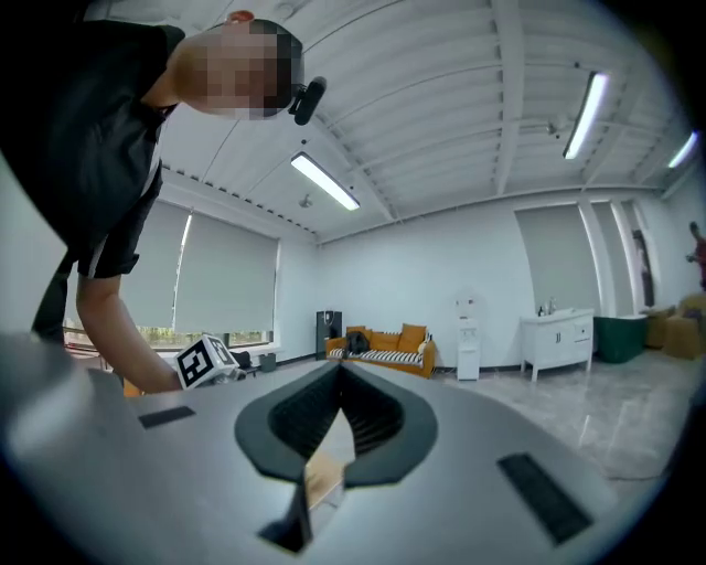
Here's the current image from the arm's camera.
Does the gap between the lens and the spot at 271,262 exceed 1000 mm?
yes
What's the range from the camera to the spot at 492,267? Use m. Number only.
2.094
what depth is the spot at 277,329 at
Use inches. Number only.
120.6
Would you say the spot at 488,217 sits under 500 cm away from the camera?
yes
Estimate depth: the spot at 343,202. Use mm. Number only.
2237
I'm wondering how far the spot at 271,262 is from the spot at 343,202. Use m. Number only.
1.940
